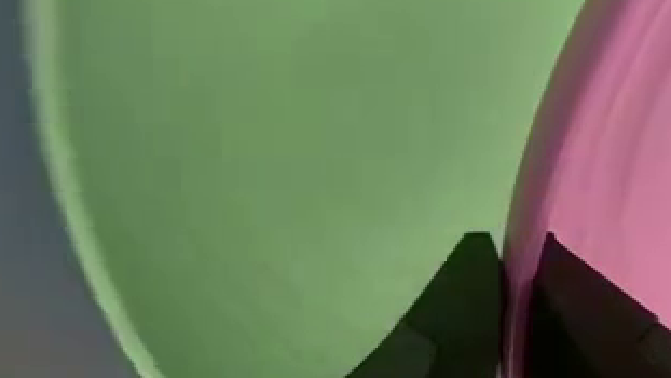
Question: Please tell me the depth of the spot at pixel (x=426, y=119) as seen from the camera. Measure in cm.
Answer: 17.4 cm

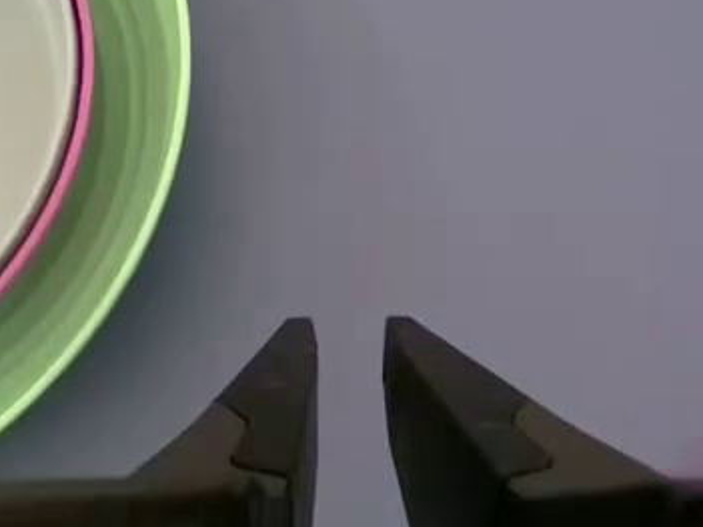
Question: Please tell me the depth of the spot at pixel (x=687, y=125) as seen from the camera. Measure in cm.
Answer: 24.1 cm

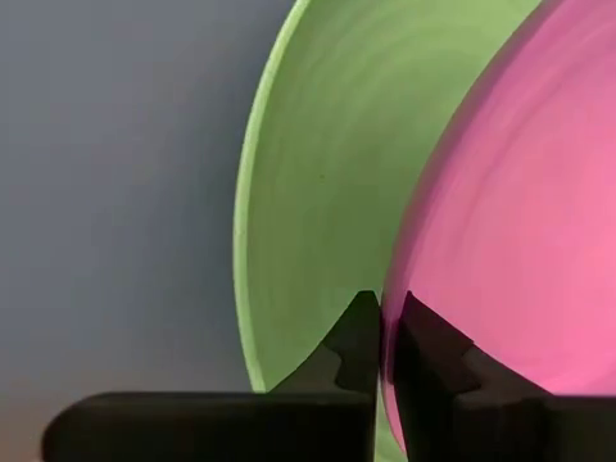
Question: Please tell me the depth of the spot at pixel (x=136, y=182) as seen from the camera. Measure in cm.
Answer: 12.1 cm

